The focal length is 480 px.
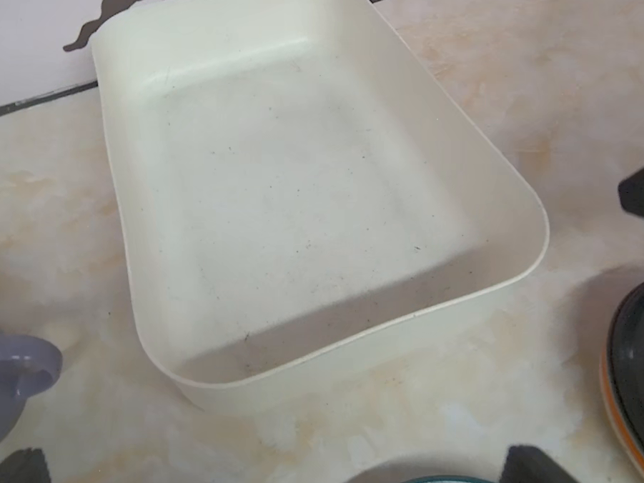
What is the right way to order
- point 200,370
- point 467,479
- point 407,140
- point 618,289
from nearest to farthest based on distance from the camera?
1. point 467,479
2. point 200,370
3. point 618,289
4. point 407,140

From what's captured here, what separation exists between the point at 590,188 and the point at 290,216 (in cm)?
25.1

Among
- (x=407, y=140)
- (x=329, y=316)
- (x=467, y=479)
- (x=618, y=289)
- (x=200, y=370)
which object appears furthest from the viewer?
(x=407, y=140)

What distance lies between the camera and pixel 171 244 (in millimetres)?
375

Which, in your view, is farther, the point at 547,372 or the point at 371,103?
the point at 371,103

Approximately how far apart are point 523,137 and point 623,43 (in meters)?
0.194

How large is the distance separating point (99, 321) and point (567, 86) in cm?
47.8

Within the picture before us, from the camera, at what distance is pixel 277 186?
412 millimetres

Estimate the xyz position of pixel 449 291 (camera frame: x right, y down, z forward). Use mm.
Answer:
(90, 33, 364)

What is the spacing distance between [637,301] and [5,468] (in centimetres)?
34.7

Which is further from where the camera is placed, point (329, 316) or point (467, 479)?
point (329, 316)

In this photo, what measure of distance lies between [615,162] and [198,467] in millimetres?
410

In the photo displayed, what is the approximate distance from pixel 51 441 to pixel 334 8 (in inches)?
17.31

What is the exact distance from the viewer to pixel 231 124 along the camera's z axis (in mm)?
452

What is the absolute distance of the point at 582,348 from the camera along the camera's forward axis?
34.9 centimetres

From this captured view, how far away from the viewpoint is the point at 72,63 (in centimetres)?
49.4

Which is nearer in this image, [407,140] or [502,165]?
[502,165]

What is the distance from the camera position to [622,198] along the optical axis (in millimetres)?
265

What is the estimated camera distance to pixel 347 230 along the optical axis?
15.34 inches

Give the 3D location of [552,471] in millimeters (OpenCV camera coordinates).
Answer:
(39, 37, 91)

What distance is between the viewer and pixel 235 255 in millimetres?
372

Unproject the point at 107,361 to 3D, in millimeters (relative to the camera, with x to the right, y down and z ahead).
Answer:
(-151, 77, 325)

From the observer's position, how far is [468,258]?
1.250ft
